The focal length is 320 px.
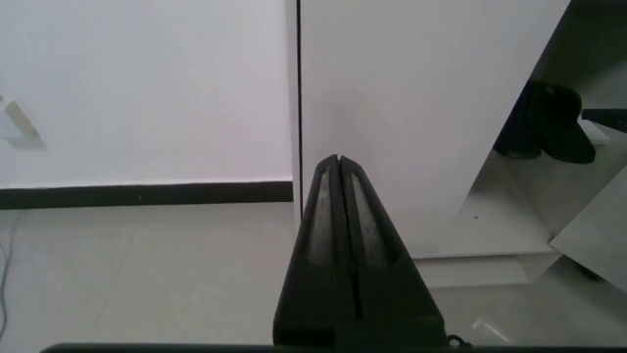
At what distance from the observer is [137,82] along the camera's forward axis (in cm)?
55.2

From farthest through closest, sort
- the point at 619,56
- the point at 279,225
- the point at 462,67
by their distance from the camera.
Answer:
the point at 279,225 > the point at 619,56 > the point at 462,67

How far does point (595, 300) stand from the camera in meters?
0.649

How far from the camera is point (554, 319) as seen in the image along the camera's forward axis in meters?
0.623

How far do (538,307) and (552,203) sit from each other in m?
0.224

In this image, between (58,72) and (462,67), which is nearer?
(462,67)

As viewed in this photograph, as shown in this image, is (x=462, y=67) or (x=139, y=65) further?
(x=139, y=65)

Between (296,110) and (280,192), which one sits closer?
(296,110)

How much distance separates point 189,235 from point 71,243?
0.831 feet

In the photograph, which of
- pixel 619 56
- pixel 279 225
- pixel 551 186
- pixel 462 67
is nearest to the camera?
pixel 462 67

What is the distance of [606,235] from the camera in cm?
48.5

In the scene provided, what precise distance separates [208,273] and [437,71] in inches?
22.07

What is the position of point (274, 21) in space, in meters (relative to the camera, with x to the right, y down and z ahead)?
(-0.058, -0.253, 0.496)

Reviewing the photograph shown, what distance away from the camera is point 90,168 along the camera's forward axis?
2.187 ft

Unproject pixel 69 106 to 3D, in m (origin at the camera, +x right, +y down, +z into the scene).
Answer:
(-0.443, -0.139, 0.574)

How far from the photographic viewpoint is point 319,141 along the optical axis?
35.1 centimetres

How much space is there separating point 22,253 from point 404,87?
824 millimetres

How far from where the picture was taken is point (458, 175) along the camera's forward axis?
0.405 meters

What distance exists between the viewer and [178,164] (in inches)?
26.39

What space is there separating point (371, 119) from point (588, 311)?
66.6 cm

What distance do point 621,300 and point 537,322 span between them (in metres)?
0.202

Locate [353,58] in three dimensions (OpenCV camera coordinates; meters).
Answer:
(0.037, -0.112, 0.287)

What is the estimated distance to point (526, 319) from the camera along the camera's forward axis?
62.3cm
